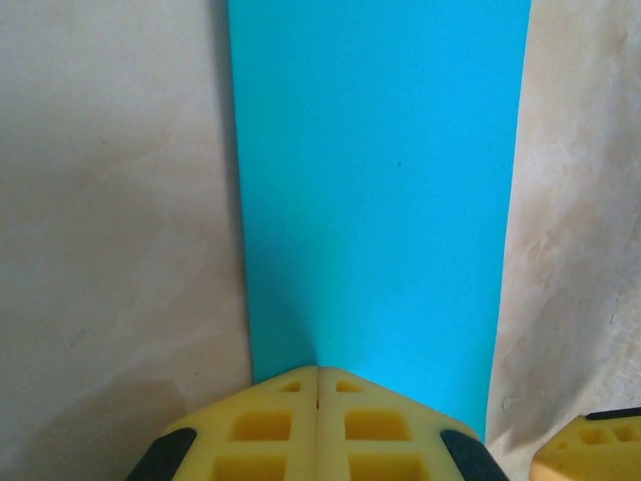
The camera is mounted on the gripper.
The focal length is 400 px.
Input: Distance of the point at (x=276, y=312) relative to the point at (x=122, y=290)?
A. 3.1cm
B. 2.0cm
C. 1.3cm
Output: A
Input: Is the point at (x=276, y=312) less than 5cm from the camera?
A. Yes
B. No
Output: B
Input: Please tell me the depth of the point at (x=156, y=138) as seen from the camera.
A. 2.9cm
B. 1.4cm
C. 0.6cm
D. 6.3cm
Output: D
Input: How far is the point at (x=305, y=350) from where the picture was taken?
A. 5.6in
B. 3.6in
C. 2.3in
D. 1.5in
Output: B
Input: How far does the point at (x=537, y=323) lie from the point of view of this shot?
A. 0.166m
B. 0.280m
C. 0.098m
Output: A
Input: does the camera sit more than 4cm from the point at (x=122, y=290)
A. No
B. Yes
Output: B
